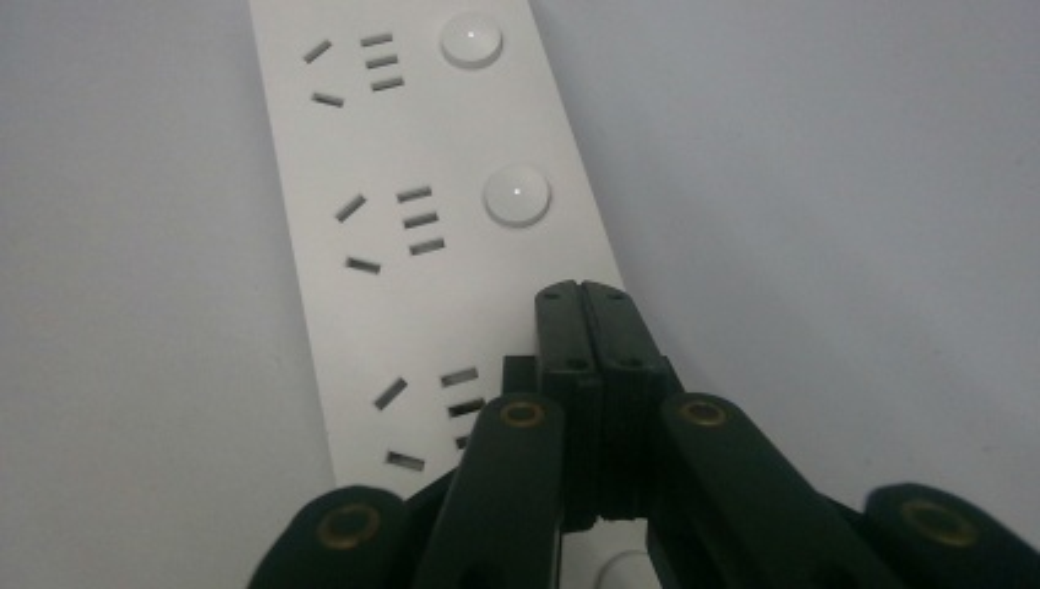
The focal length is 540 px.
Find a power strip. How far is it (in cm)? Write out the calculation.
Pixel: (442, 212)
Edges: (294, 254), (593, 199)
Apparent span = √((593 − 294)² + (254 − 199)²) = 304 px
Physical span ≈ 6.5 cm
Distance = focal length × physical span ÷ apparent span = 540 × 6.5 ÷ 304 = 11.5 cm
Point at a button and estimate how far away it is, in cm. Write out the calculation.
Pixel: (472, 35)
Edges: (442, 40), (501, 40)
Apparent span = 501 − 442 = 59 px
Physical span ≈ 1.4 cm
Distance = focal length × physical span ÷ apparent span = 540 × 1.4 ÷ 59 = 12.8 cm
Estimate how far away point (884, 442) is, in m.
0.14
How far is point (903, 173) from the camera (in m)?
0.15
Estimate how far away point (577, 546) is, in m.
0.09
